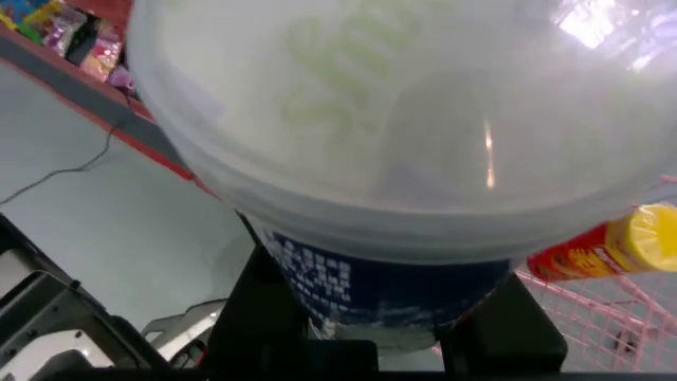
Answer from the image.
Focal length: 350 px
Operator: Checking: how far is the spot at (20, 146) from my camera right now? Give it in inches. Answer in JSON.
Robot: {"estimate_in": 59.0}
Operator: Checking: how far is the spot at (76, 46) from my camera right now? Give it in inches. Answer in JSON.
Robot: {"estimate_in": 42.3}
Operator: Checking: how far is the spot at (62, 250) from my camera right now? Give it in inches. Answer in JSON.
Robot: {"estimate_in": 51.1}
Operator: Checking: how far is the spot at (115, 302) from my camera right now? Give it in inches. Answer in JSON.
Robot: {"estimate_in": 47.3}
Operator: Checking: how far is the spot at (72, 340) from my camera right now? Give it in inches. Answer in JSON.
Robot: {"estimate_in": 16.5}
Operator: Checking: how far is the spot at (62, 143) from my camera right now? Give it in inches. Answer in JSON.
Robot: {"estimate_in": 58.1}
